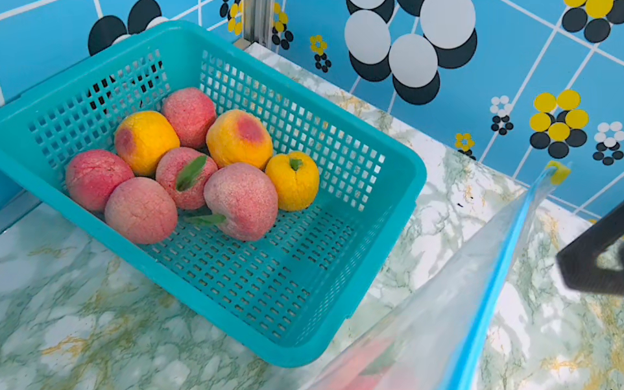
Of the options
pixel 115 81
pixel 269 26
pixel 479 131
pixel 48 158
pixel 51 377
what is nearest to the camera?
pixel 51 377

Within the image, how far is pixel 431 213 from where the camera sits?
1.853 ft

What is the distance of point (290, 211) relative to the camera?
506 millimetres

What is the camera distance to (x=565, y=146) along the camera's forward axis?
633mm

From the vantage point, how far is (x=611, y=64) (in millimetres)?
548

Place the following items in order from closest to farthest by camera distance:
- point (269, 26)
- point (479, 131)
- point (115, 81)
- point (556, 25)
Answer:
point (115, 81) < point (556, 25) < point (479, 131) < point (269, 26)

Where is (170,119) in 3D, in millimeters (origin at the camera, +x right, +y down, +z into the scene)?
(-160, -80, 514)

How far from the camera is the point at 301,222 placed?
0.521 metres

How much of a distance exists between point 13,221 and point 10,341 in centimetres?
12.7

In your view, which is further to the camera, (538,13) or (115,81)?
(538,13)

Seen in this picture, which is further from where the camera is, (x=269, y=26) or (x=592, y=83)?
(x=269, y=26)

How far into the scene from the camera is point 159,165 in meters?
0.472

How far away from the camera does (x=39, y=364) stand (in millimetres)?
382

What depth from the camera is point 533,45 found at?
1.901ft

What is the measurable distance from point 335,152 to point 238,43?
1.094 ft

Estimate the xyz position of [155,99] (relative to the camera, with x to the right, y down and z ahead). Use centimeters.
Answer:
(-18.7, -10.7, 54.4)

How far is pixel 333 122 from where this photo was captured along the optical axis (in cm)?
49.1

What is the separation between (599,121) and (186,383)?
60.7 cm

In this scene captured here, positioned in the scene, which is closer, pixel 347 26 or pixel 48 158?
pixel 48 158

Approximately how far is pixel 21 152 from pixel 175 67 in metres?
0.195

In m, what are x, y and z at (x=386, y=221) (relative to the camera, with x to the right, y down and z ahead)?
(0.072, 0.024, 0.406)

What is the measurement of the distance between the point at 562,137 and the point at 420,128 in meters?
0.214

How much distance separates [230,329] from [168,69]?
13.54 inches
